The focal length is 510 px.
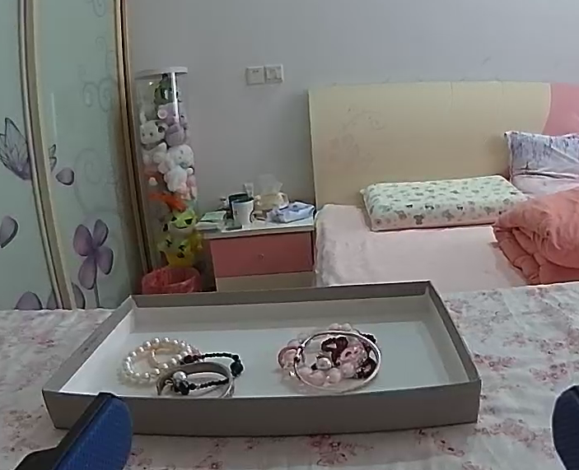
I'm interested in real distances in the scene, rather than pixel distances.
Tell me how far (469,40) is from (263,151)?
3.723 ft

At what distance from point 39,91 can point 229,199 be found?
104.5 centimetres

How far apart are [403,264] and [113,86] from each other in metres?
1.56

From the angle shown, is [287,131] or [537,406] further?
[287,131]

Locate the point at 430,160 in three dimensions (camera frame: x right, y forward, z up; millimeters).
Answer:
(648, 2280, 351)

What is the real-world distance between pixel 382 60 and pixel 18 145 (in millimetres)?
1627

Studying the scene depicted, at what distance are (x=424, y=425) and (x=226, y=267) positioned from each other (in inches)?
73.75

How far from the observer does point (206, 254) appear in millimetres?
2259

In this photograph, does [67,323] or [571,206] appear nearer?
[67,323]

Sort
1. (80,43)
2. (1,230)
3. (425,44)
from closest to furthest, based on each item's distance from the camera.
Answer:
(1,230)
(80,43)
(425,44)

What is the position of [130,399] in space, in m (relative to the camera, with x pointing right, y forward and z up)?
(-0.114, 0.334, -0.114)

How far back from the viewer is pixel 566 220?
3.897 feet

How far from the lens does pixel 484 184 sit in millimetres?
2105

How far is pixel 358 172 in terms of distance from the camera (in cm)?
231.2

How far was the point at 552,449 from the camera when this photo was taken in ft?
0.90

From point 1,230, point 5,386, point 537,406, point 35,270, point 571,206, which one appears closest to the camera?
point 537,406

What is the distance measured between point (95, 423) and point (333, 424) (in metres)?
0.26

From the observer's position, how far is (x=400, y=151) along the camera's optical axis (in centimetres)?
228.2

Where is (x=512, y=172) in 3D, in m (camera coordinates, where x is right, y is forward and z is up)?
(1.024, 2.180, 0.296)

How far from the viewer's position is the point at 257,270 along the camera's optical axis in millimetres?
2153

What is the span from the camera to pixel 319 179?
7.636ft

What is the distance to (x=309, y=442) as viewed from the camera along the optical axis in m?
0.32

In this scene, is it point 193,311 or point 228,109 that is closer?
point 193,311
